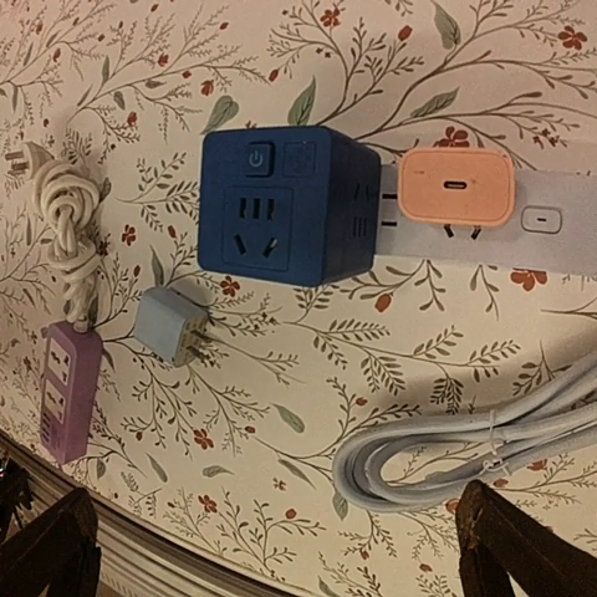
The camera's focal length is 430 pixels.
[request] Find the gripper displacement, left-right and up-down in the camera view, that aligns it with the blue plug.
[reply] Right by 6 millimetres and up by 57 millimetres.
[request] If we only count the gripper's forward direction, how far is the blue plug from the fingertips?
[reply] 89 millimetres.
